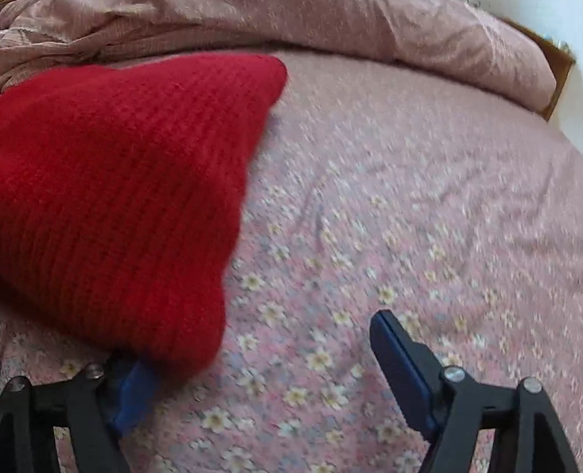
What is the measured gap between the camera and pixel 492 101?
1.389 ft

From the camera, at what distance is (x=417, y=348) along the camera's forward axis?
88 millimetres

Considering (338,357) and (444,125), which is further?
(444,125)

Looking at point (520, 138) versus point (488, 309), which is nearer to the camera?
point (488, 309)

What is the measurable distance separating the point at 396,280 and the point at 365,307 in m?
0.026

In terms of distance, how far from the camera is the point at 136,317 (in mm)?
75

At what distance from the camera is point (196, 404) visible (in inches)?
3.91

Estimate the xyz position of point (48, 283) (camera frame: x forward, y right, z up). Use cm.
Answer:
(6.8, -7.3, -1.5)

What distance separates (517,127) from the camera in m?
0.358

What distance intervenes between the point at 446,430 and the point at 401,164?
0.205 metres

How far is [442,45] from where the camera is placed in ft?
1.313

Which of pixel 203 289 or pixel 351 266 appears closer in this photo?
pixel 203 289

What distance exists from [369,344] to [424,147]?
0.662 feet

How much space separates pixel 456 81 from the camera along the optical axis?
0.451 meters

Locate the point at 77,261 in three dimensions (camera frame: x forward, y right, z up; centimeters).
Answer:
(7.0, -6.2, -0.7)

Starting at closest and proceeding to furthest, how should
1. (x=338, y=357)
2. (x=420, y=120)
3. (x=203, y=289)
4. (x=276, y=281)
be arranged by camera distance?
(x=203, y=289)
(x=338, y=357)
(x=276, y=281)
(x=420, y=120)

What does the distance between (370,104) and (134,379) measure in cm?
32.7

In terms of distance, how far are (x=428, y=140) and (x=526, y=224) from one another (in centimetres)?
12.4

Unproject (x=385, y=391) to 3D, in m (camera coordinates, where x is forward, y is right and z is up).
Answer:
(0.111, 0.041, -0.066)

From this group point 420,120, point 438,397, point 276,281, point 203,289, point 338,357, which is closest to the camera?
point 438,397

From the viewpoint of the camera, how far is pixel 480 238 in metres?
0.175

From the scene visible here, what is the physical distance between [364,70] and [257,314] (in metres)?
0.399

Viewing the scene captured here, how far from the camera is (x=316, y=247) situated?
15.7cm
